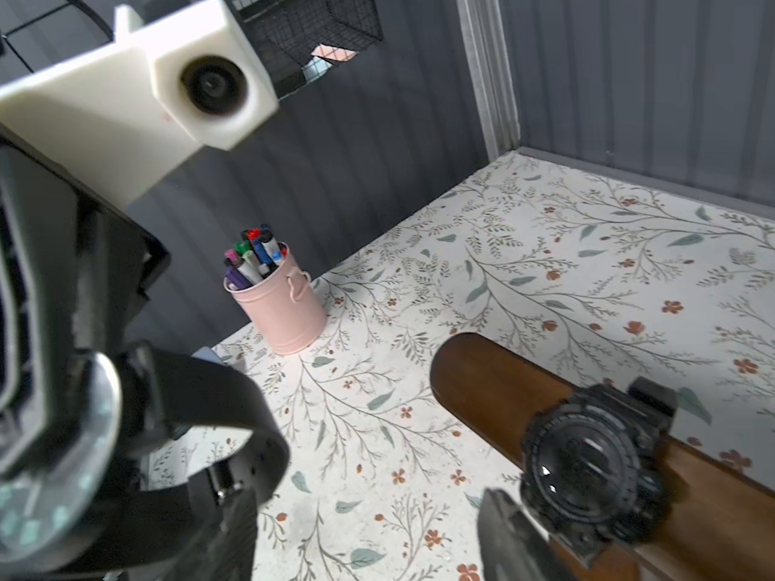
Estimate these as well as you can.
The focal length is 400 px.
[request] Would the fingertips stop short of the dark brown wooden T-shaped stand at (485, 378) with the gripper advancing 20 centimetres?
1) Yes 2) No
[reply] 2
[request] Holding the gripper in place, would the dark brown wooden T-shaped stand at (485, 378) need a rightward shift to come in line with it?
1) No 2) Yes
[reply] 1
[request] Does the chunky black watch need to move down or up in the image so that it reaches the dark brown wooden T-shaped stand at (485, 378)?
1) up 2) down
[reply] 1
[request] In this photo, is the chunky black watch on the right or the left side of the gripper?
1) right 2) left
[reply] 1
